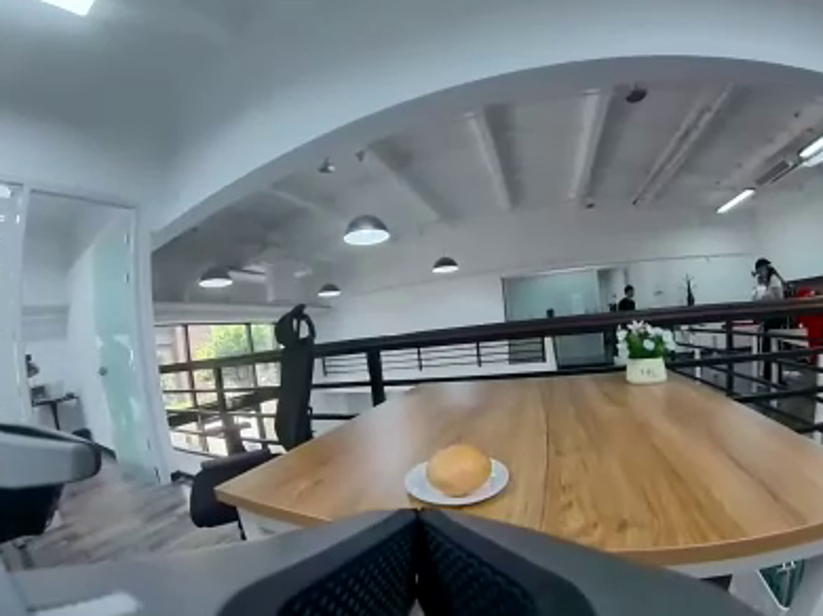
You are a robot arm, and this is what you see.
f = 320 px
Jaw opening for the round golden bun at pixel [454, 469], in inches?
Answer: approximately 2.9 in
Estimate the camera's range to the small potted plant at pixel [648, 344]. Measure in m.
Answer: approximately 0.824 m
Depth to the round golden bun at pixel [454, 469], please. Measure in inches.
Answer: approximately 15.9 in
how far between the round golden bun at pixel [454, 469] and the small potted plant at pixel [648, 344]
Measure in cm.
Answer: approximately 78.3 cm
